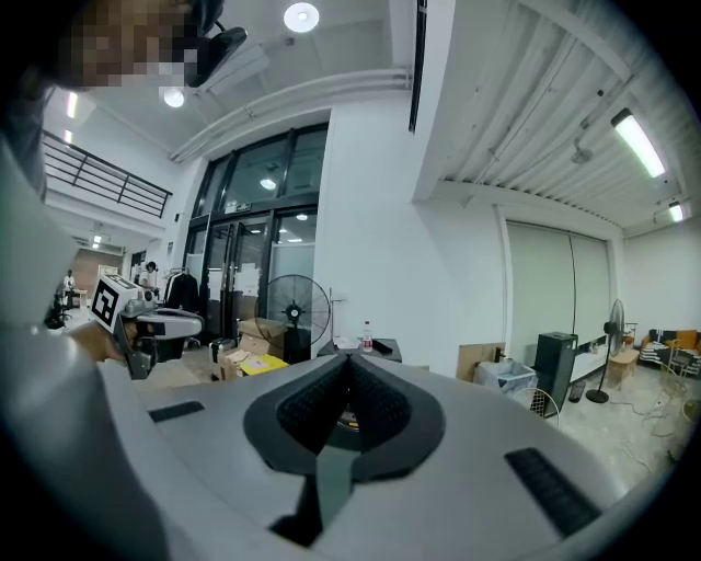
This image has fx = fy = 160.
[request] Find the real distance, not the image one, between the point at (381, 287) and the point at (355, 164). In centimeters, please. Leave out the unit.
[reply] 165.6
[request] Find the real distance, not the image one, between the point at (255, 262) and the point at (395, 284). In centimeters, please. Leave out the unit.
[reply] 221.0
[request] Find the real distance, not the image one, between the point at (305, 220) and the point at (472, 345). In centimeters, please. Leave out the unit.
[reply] 282.0
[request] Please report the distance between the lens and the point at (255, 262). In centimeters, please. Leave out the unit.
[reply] 252.1
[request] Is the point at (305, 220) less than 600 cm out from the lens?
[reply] yes
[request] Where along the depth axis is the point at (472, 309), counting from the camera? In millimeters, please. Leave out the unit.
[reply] 1598
